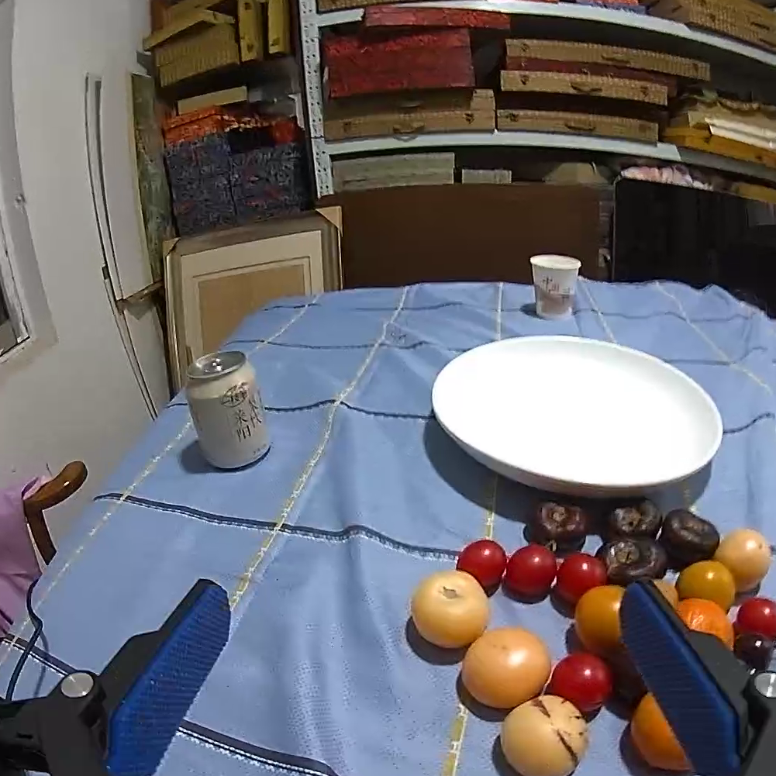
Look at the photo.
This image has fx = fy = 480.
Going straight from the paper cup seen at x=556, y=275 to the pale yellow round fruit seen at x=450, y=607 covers 528 millimeters.
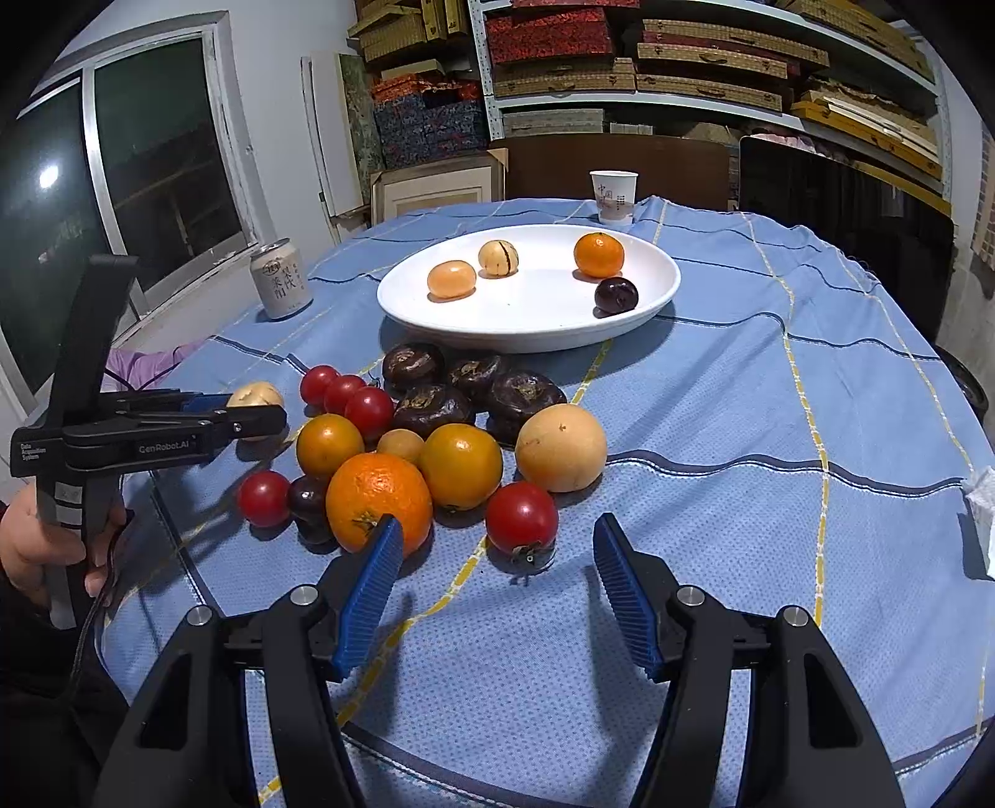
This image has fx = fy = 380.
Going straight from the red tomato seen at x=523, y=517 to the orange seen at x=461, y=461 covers 36 millimeters.
